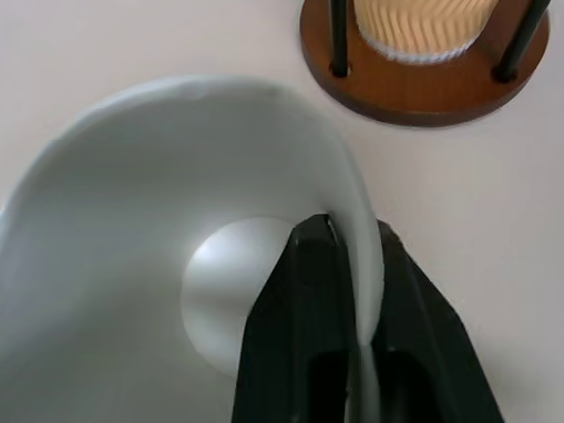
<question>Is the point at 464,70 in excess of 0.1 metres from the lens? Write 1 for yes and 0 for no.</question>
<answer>1</answer>
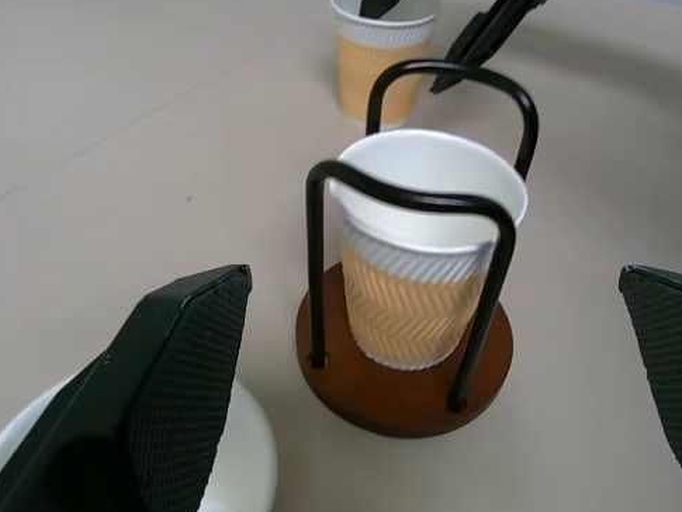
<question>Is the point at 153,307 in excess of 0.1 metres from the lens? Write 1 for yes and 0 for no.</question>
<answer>0</answer>
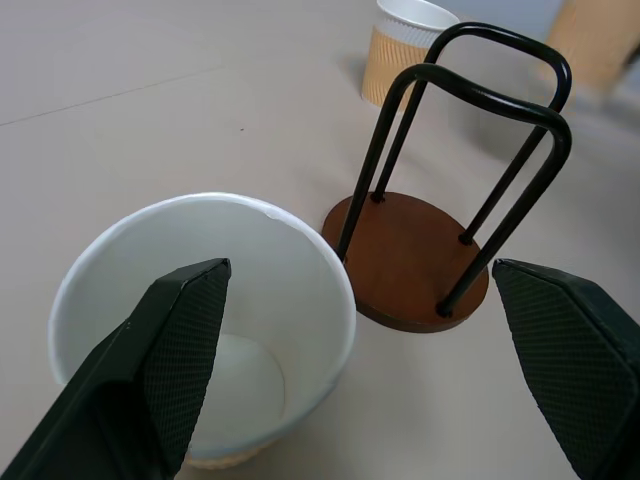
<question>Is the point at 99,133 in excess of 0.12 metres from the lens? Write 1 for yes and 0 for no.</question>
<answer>1</answer>
